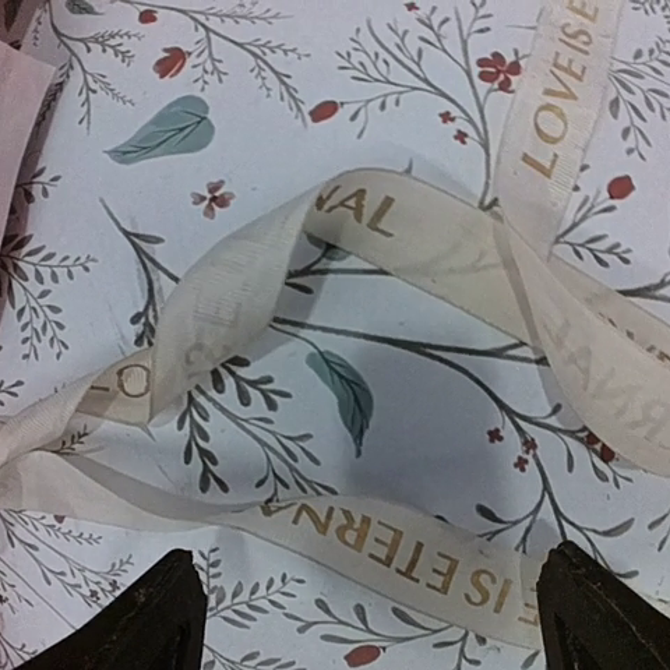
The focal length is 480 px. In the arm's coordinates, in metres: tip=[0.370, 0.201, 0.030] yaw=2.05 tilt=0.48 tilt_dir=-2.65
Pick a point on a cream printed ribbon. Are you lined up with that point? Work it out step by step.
Cream printed ribbon: pixel (646, 390)
Spot straight below the gripper: (371, 558)
Offset right in the image ≈ 0.055 m
Offset up in the image ≈ 0.039 m
Image right, in the arm's axes = (cos(yaw), sin(yaw)) = (cos(2.05), sin(2.05)) = (-0.461, 0.887)
Image up, in the arm's axes = (-sin(yaw), cos(yaw)) = (-0.887, -0.461)
Move = offset right × image right + offset up × image up = 0.055 × (-0.461, 0.887) + 0.039 × (-0.887, -0.461) = (-0.060, 0.031) m
Target = tip + move = (0.370, 0.201) + (-0.060, 0.031) = (0.310, 0.232) m
Length of the move = √((-0.060)² + 0.031²) = 0.068 m
Lined up (within 0.02 m)? 0.068 ≥ 0.02, so no
